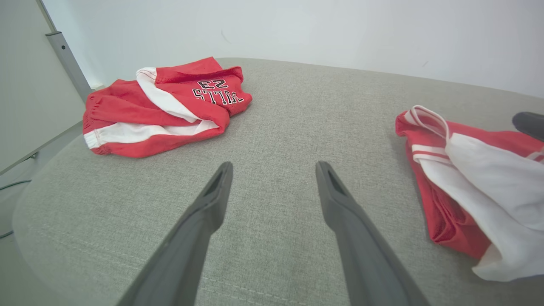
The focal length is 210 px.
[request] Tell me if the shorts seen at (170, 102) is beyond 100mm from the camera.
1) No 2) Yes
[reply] 2)
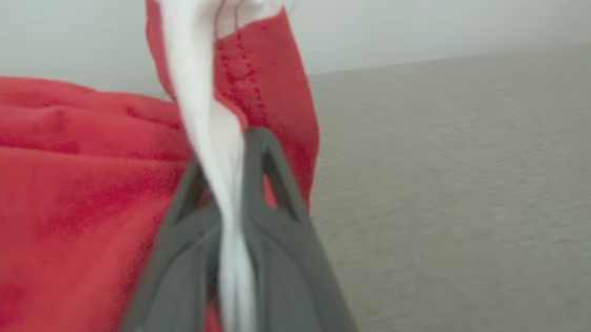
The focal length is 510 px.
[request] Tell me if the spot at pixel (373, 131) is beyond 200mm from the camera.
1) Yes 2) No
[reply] 1)
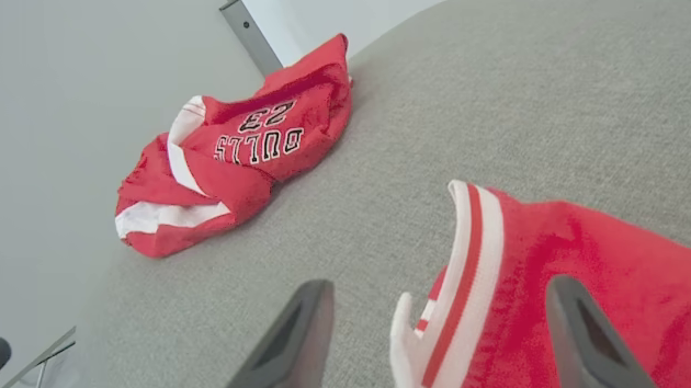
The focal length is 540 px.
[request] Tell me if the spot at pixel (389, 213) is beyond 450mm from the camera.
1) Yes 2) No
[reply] 2)
